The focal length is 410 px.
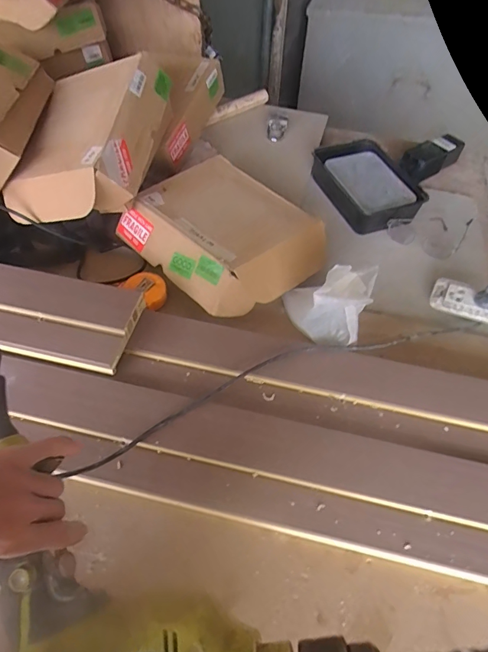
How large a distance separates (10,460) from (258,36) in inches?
83.29

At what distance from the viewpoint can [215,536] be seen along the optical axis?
0.445 m

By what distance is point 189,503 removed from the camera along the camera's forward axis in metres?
0.462

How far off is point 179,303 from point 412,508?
17.45 inches

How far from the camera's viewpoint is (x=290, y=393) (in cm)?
53.9

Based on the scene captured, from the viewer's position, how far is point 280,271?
0.620 m

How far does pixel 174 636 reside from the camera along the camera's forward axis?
28.3 centimetres

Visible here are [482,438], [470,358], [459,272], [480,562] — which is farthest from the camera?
[459,272]

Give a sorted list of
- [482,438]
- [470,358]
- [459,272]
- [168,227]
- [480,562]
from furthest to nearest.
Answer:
1. [459,272]
2. [168,227]
3. [470,358]
4. [482,438]
5. [480,562]

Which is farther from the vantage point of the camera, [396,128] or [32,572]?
[396,128]

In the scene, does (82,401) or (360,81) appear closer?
(82,401)

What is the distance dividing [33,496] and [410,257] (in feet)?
2.277

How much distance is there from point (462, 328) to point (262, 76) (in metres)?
1.785

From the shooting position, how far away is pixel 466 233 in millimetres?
778

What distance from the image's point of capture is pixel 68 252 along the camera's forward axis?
2.289 feet

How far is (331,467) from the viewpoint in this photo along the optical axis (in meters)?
0.477

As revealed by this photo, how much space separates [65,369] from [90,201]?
0.264m

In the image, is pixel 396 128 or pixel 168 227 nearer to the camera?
pixel 168 227

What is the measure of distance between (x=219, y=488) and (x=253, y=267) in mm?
306

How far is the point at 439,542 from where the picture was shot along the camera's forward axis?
0.438 metres

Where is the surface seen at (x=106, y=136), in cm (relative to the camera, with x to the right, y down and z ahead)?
(-21.8, -29.9, 64.6)

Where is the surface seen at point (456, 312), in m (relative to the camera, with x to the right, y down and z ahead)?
(0.342, -0.021, 0.657)

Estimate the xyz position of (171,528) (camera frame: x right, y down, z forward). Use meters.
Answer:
(-0.081, 0.224, 0.452)
